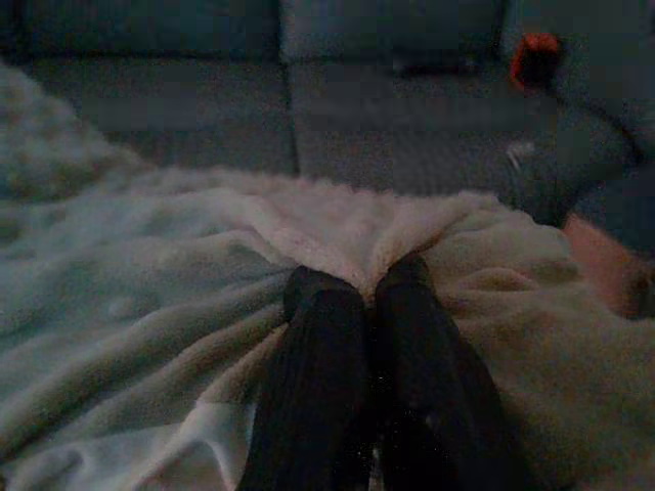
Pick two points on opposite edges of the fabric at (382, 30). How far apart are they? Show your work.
Real size ~ 46.4 cm
Opposite edges: (282, 30), (498, 30)
Apparent size = 498 - 282 = 216 px
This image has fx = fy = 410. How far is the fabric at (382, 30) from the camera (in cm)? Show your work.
Distance from the camera = focal length * real size / apparent size = 410 * 46.4 / 216 = 88.1 cm
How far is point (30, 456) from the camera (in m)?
0.080
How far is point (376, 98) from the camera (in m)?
0.685
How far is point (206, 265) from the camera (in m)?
0.108
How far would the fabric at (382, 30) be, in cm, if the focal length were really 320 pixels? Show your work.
Distance from the camera = focal length * real size / apparent size = 320 * 46.4 / 216 = 68.7 cm
